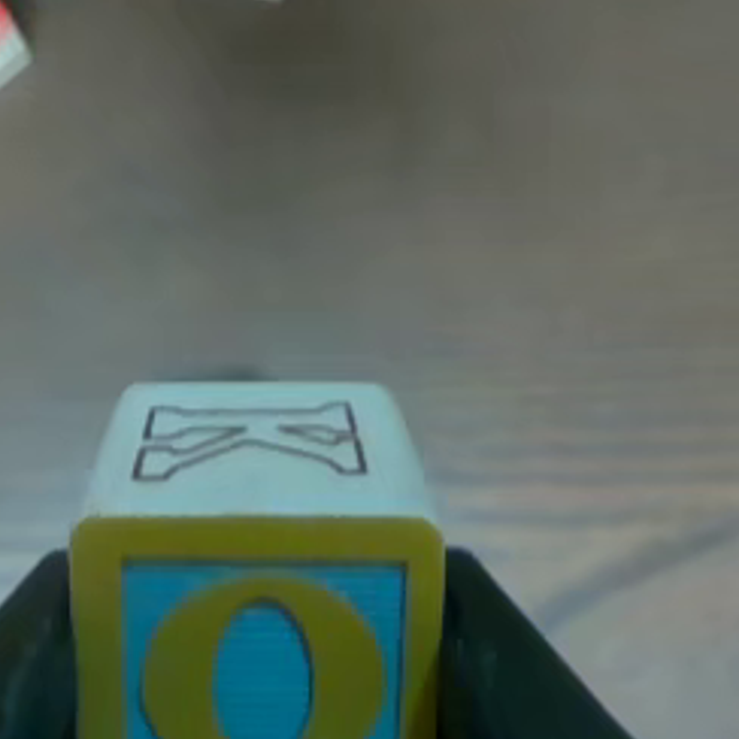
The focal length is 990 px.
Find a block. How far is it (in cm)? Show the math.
Location: (252, 546)
Opposite edges: (71, 596), (440, 596)
Size in pixels = 440 - 71 = 369 px
Physical size ~ 2.8 cm
Distance from the camera = focal length * physical size / size in pixels = 990 * 2.8 / 369 = 7.5 cm
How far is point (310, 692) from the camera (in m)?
0.08
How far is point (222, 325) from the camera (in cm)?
30.0
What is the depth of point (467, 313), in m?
0.30
